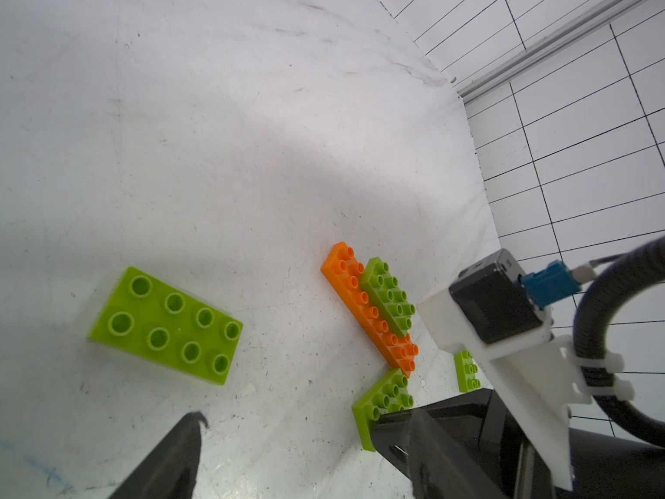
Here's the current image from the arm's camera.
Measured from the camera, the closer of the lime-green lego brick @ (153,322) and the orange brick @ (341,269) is the lime-green lego brick.
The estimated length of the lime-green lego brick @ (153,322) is 6 centimetres.
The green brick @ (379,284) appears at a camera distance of 24 centimetres.
